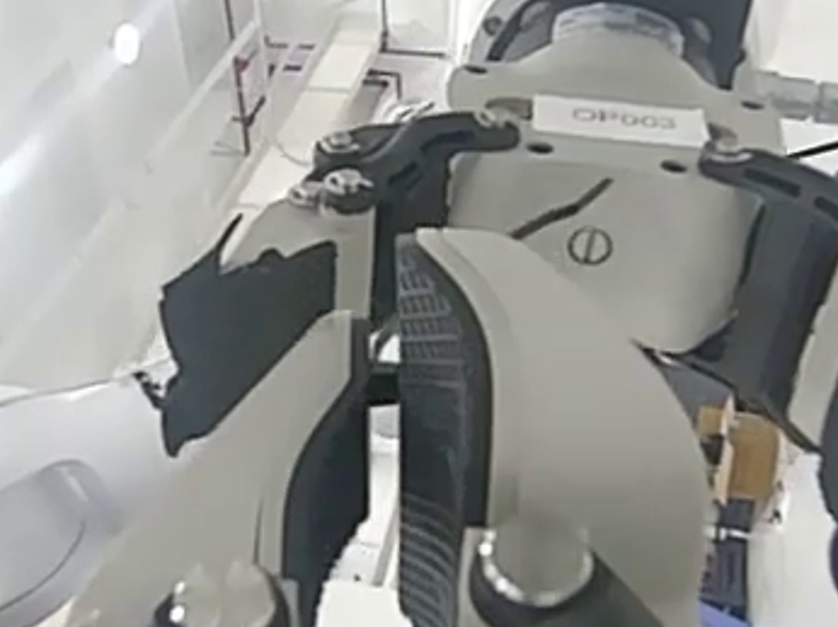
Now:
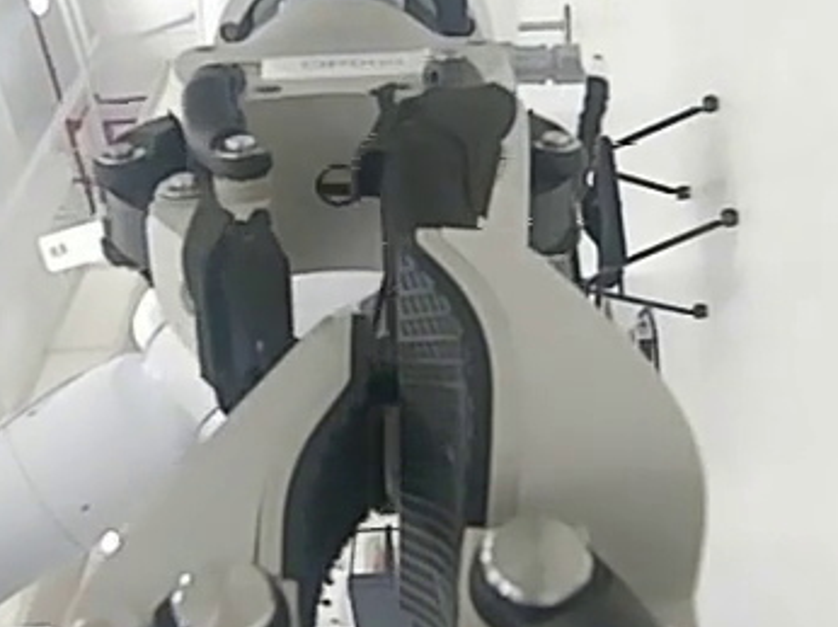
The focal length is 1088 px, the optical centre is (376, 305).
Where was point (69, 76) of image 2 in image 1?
[243, 16]
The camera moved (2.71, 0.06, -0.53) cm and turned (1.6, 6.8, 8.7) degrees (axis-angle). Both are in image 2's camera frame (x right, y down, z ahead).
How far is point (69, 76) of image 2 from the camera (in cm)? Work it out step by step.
Same point in image 1: (243, 16)
Lens distortion: small
Corrected for the turn = (243, 16) rotated by (-1.6, -6.8, -8.7) degrees = (70, 75)
Shift in x = 70 - 69 = 1 px, too small to triangulate
Estimated depth ≈ 753.8 cm
